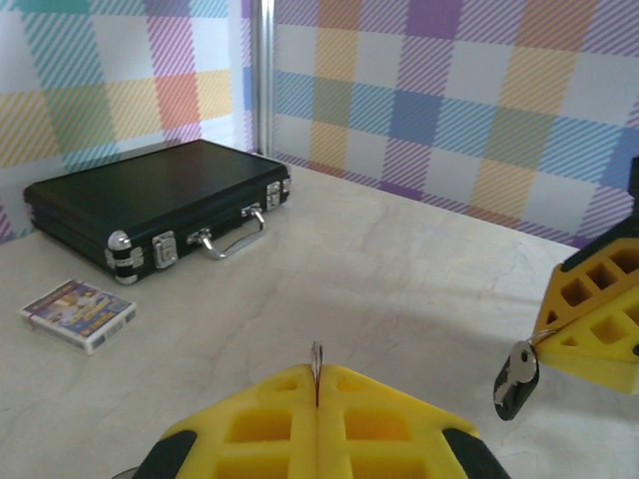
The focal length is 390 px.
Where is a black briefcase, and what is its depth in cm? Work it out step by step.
Pixel: (150, 199)
Endpoints: (57, 240), (290, 178)
Span in the image = sqrt((290 - 57)**2 + (240 - 178)**2) = 241 px
Real span ~ 31.7 cm
Distance = focal length * real span / span in the image = 390 * 31.7 / 241 = 51.3 cm
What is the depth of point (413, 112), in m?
0.705
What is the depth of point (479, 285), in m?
0.473
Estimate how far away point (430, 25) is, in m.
0.634
